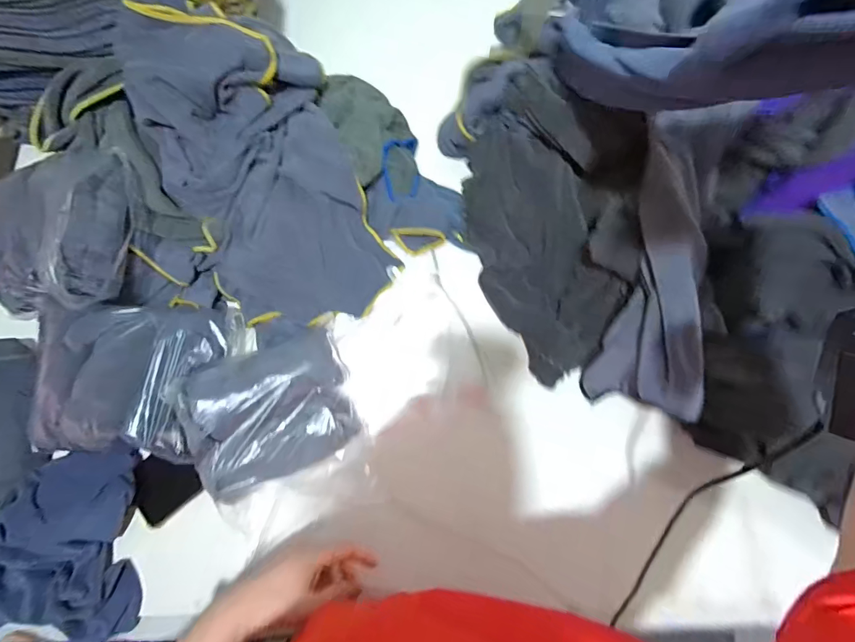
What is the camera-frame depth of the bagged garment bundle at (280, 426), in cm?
49.7
